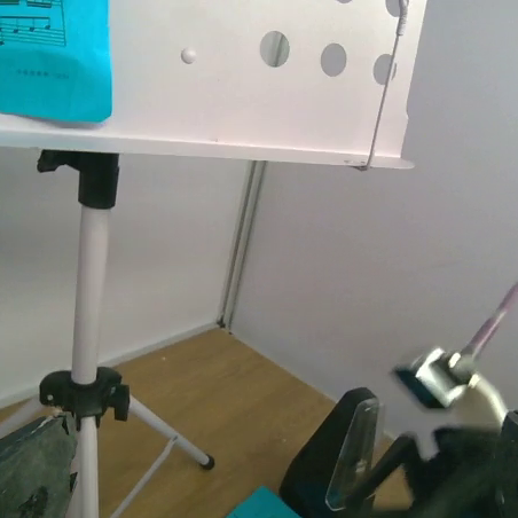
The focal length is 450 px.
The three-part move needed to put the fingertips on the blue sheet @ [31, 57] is 116 millimeters left, 76 millimeters up and 162 millimeters forward.
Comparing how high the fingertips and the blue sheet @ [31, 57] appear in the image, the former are lower.
